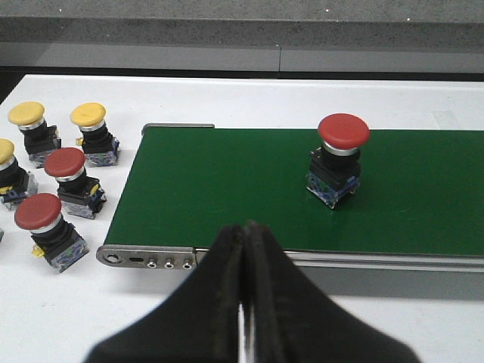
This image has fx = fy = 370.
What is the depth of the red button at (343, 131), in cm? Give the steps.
True size ~ 3.8 cm
Endpoints: (318, 131), (369, 131)
Size in pixels = 369 - 318 = 51 px
Depth = focal length * true size / size in pixels = 370 * 3.8 / 51 = 27.6 cm
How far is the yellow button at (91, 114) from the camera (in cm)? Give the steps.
True size ~ 3.5 cm
Endpoints: (71, 114), (104, 114)
Size in pixels = 104 - 71 = 33 px
Depth = focal length * true size / size in pixels = 370 * 3.5 / 33 = 39.2 cm
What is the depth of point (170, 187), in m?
0.34
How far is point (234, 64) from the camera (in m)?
0.58
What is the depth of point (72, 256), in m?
0.36
